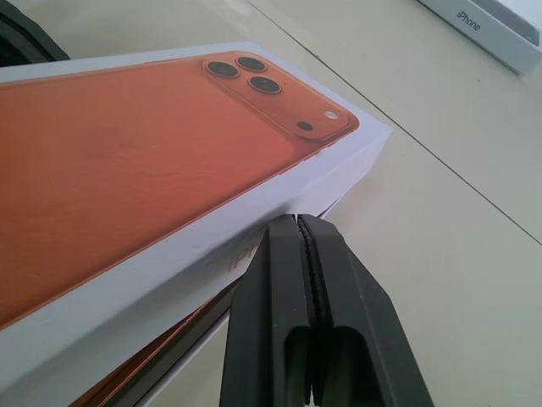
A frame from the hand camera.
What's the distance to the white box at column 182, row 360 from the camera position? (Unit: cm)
That's 11.0 centimeters.
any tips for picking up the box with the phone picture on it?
Grip it gently by its sides so the cardboard doesn't get crushed or scuffed.
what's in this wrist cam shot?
A dark gripper's jaws are next to a white phone box with an orange triple-camera phone pictured on top, on a pale surface with another white iPhone box part at the upper right.
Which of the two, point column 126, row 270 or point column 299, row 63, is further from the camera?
That's point column 299, row 63.
